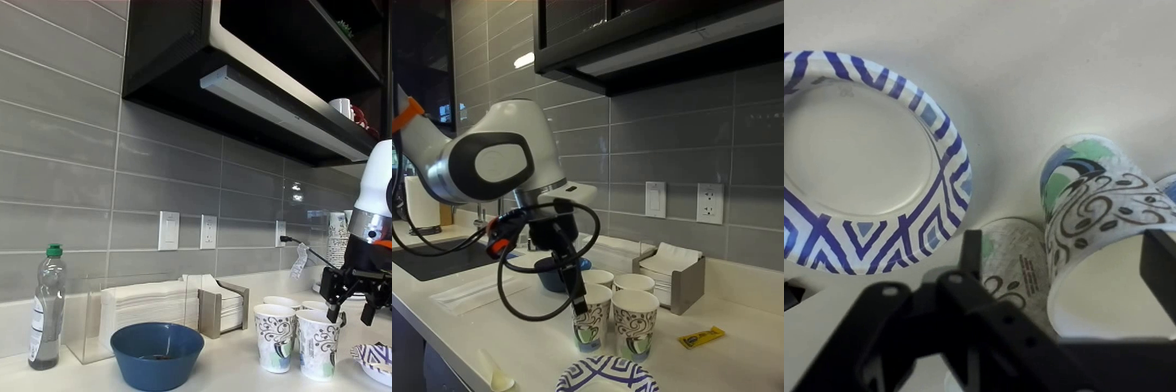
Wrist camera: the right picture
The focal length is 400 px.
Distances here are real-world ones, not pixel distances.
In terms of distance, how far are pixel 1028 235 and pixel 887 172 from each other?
0.355 feet

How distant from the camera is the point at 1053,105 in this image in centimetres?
25.1

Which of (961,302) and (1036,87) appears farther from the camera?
(1036,87)

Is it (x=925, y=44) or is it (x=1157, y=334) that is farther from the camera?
(x=925, y=44)

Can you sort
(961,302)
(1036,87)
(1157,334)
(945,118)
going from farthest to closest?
(1036,87), (945,118), (1157,334), (961,302)

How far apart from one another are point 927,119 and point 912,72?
0.040m

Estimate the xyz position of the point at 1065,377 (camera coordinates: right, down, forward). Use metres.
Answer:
(0.016, 0.034, 0.073)

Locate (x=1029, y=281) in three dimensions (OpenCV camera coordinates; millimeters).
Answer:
(30, 51, 236)

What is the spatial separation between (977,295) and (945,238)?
0.510ft

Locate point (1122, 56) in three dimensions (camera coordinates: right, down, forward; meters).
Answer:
(0.084, -0.083, 0.235)

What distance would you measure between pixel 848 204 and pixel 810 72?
111 millimetres

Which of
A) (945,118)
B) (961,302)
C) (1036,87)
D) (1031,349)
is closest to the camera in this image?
(1031,349)

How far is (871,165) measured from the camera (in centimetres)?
26.8

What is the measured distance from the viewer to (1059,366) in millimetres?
76

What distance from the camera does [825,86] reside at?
235 millimetres

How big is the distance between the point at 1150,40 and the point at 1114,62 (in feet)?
0.076

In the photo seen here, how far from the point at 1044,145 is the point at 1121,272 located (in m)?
0.110

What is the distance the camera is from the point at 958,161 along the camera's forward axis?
22.8 centimetres

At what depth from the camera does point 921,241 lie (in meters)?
0.268

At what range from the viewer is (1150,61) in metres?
0.237

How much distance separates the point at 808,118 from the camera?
0.246m

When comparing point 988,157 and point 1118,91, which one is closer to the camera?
point 1118,91

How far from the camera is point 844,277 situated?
1.084 ft
